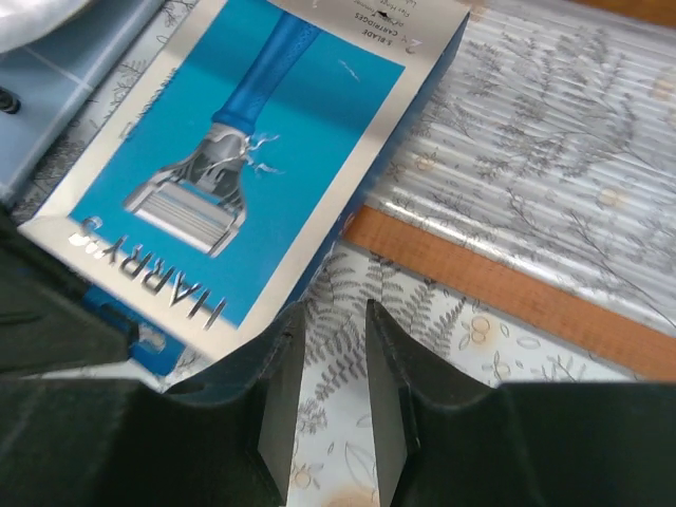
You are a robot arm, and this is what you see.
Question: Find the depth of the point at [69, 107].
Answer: 26.3 cm

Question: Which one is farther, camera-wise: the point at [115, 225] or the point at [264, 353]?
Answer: the point at [115, 225]

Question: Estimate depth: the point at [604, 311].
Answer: 18.3 cm

